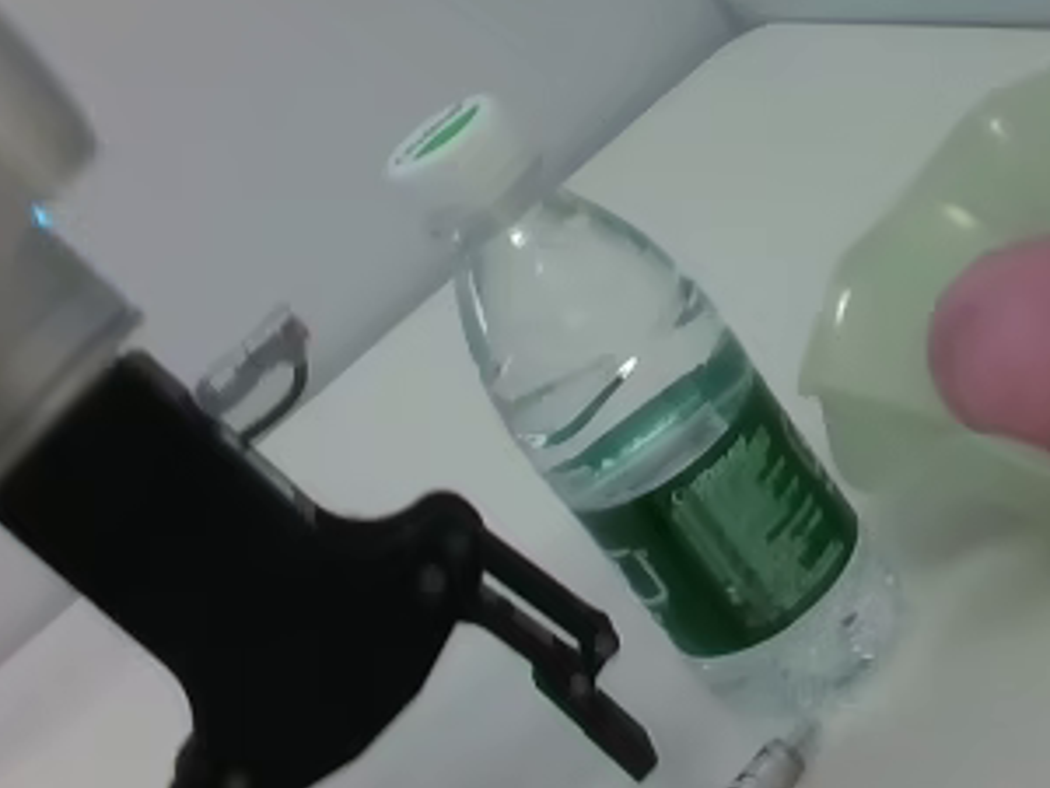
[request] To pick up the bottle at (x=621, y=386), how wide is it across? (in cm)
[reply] Around 5.7 centimetres, I'd say.
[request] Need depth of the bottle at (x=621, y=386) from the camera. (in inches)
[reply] Its depth is about 19.9 inches.
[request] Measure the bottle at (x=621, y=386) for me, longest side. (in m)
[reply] I'd put the bottle at (x=621, y=386) at 0.180 metres.
